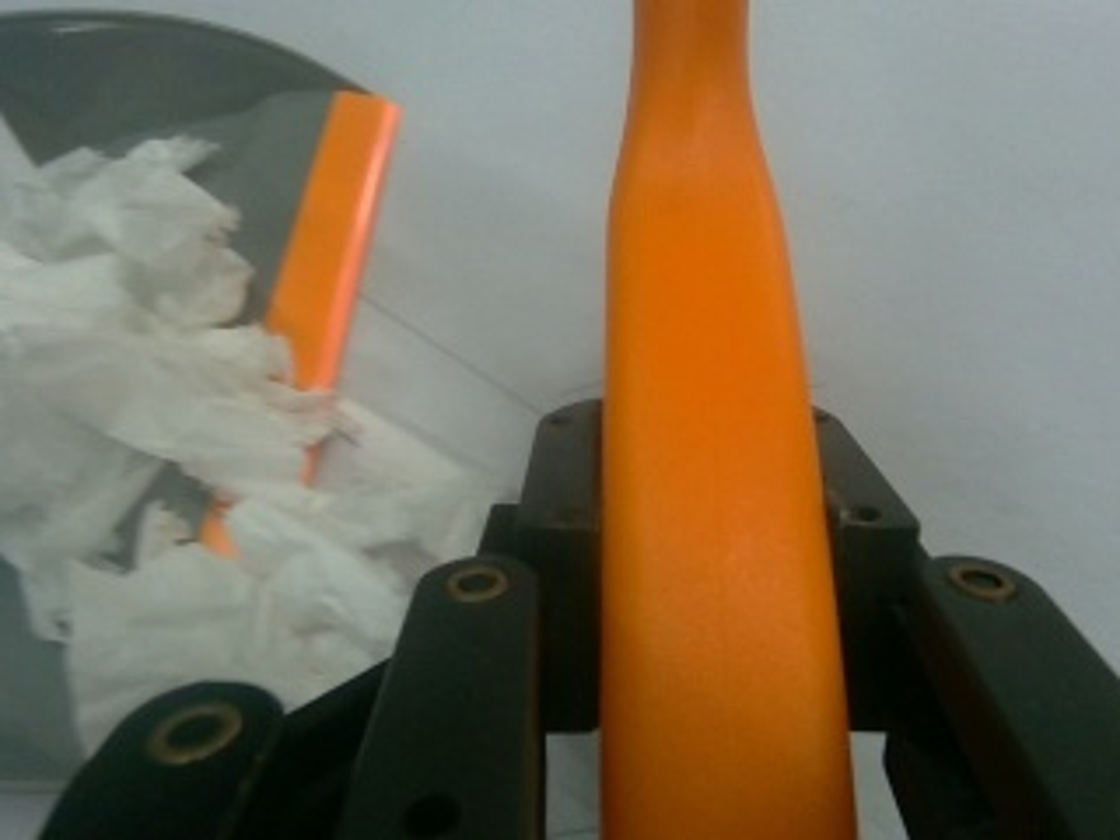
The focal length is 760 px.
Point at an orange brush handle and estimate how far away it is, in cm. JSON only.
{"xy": [722, 659], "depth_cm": 7.0}
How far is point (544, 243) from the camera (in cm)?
18.7
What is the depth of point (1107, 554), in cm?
14.2
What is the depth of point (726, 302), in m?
0.089
